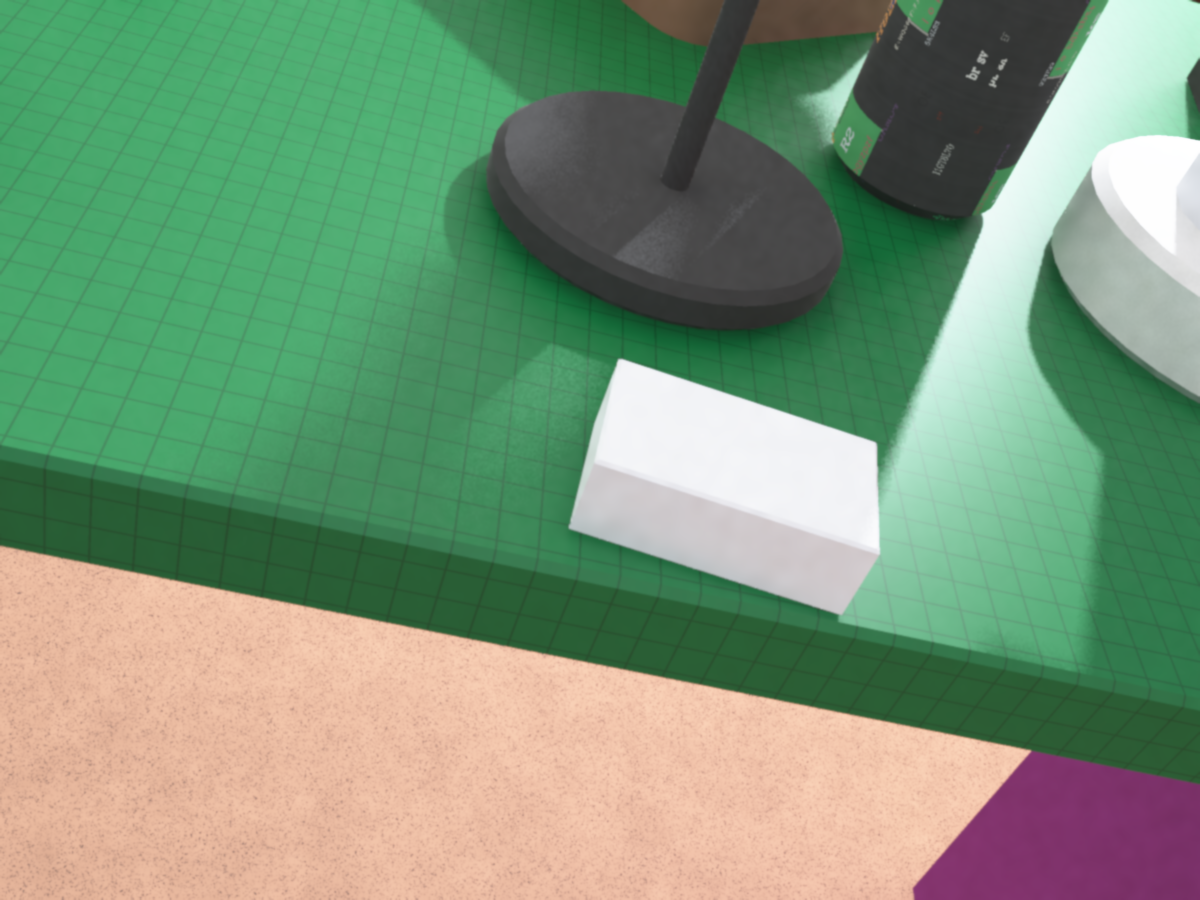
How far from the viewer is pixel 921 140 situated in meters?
0.422

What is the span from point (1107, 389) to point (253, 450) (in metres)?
0.258

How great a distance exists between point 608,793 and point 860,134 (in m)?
1.054

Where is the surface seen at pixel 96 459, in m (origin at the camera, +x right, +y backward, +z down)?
(-0.102, -0.262, 0.002)

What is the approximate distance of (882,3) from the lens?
0.550m

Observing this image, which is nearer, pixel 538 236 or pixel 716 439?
pixel 716 439

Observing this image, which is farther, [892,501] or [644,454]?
[892,501]

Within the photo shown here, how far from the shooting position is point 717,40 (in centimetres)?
35.2

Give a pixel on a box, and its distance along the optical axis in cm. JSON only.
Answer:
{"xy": [730, 488], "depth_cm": 27.7}

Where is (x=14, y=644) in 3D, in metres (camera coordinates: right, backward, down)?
(-0.589, -1.306, 0.196)

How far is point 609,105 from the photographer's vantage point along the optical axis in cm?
40.9

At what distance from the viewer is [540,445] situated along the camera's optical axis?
0.304 m

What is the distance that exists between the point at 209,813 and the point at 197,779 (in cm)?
3.9

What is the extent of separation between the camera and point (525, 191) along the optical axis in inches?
14.06

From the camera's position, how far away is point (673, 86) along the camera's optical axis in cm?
46.5

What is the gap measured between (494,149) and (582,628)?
0.155 meters

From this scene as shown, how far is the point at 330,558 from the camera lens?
27.5cm
